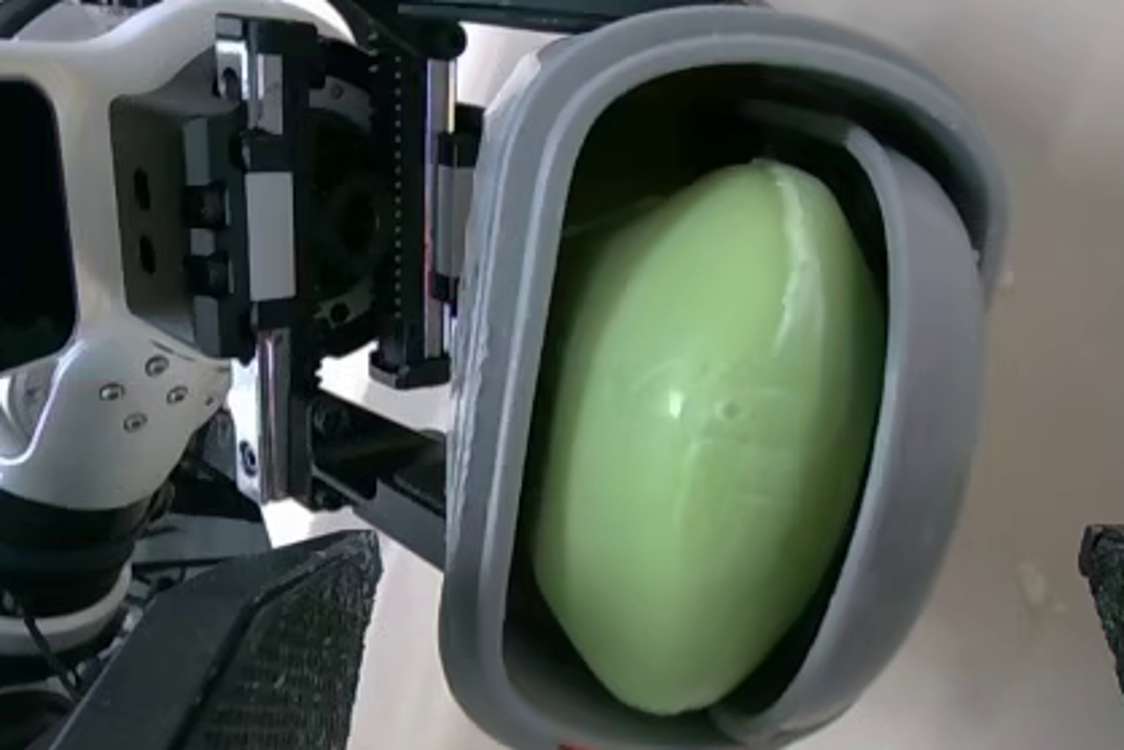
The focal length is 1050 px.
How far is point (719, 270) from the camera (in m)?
0.078
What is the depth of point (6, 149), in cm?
15.2
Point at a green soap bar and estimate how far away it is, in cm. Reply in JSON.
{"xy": [713, 364], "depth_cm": 7.5}
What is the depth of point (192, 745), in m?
0.062
